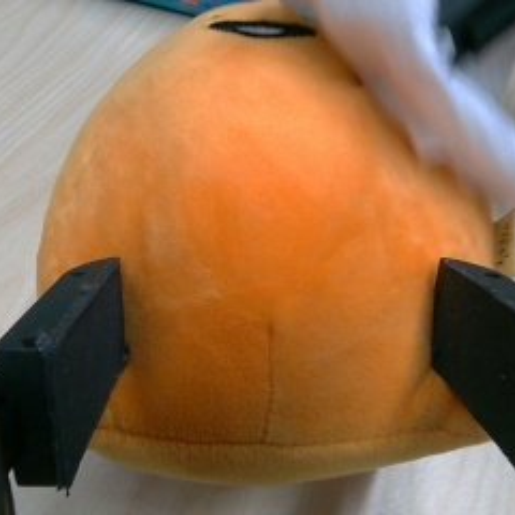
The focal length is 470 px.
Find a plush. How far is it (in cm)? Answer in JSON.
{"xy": [247, 183], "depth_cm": 8.9}
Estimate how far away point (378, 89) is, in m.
0.096
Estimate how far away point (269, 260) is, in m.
0.087
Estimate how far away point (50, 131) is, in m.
0.241
